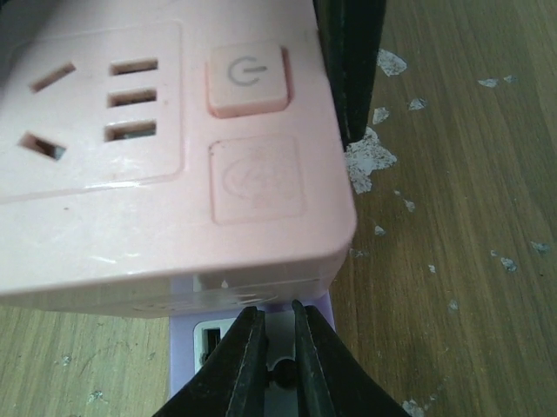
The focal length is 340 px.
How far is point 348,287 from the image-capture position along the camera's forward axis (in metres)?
0.132

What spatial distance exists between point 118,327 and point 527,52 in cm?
23.1

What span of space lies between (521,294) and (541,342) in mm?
17

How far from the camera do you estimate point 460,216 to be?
0.141 metres

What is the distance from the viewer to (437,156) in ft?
0.499

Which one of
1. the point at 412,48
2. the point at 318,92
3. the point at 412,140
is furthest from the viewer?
the point at 412,48

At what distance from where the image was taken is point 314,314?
86 millimetres

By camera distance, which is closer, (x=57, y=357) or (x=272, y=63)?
(x=272, y=63)

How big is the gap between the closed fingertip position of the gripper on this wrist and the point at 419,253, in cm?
7.0

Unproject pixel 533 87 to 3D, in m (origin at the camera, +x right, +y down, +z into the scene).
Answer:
(0.124, -0.060, 0.164)

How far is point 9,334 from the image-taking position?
13.2cm

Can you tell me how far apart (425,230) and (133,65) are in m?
0.122

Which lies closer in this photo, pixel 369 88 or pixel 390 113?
pixel 369 88

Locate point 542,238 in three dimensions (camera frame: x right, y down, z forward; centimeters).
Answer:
(10.6, 1.2, 13.6)

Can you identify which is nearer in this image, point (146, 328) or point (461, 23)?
point (146, 328)

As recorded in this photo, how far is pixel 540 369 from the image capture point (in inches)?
4.65

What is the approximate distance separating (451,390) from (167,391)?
0.100m

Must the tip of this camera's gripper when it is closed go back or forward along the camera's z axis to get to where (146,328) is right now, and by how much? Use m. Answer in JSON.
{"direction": "forward", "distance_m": 0.034}

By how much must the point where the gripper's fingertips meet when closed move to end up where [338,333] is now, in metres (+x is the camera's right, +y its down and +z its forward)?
(0.021, 0.013, 0.030)

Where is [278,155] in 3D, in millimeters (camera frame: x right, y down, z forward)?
(0, -8, 49)

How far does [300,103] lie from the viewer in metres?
0.052

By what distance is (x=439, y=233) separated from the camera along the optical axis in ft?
0.455

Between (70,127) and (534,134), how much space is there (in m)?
0.182

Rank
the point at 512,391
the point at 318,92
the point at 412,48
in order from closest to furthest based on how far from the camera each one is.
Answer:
the point at 318,92 → the point at 512,391 → the point at 412,48

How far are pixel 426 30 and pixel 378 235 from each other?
12.2cm

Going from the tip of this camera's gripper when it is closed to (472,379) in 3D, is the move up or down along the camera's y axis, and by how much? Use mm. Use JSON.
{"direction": "down", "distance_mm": 27}

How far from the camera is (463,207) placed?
14.2 centimetres
